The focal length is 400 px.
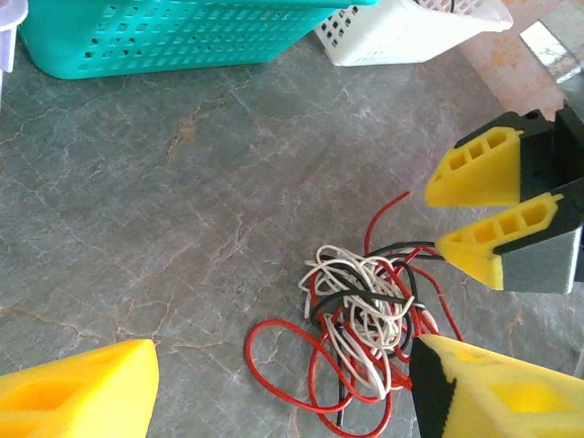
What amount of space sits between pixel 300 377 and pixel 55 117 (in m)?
0.210

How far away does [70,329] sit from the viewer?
0.184 meters

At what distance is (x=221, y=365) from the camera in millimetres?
217

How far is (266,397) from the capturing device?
223 millimetres

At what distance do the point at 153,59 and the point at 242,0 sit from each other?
8.4 cm

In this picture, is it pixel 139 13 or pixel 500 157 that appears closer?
pixel 139 13

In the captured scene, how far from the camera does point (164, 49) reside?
243 millimetres

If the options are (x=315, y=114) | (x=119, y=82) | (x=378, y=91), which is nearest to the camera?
(x=119, y=82)

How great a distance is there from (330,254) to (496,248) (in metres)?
0.119

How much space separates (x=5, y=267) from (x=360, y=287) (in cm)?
19.6

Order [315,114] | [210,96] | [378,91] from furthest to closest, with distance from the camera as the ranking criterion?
1. [378,91]
2. [315,114]
3. [210,96]

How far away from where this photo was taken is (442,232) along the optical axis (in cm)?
39.0

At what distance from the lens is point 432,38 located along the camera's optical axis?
413mm

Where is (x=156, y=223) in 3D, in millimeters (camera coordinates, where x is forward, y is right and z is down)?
(231, -80, 2)

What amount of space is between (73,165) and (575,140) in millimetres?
268

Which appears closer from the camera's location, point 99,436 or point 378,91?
point 99,436

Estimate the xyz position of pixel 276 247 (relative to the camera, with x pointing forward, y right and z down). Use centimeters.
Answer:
(27.2, -1.1, 1.9)

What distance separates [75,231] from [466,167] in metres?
0.224

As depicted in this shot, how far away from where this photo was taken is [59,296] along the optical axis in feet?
0.614

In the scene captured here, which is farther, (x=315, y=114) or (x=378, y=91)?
(x=378, y=91)

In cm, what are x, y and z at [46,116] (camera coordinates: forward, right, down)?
(22.0, -14.1, -5.9)

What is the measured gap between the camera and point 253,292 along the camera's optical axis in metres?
0.247

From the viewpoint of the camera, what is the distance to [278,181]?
0.982 feet
